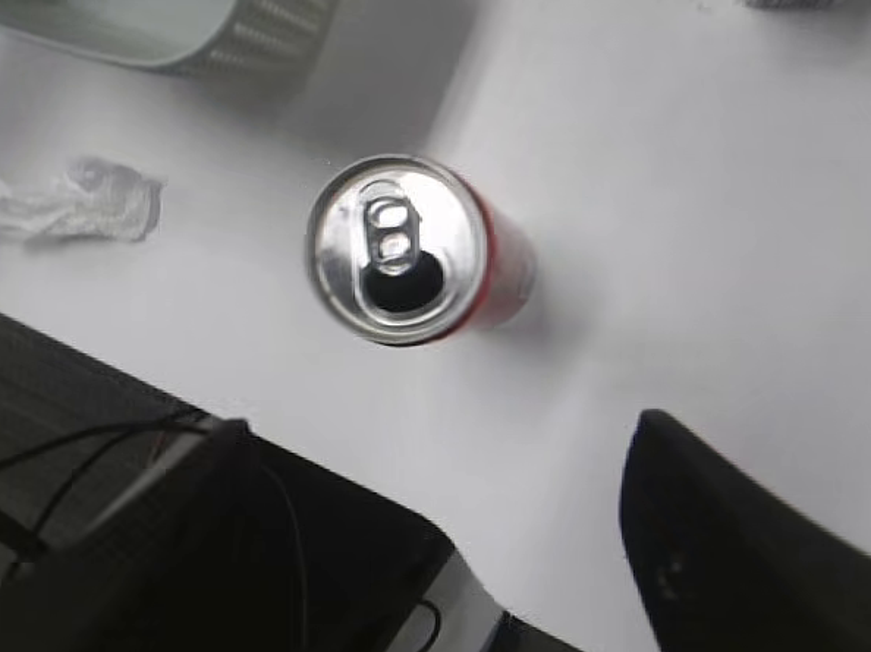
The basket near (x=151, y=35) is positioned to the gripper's left.
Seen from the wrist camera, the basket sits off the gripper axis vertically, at five centimetres up.
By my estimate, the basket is thirty-six centimetres from the camera.
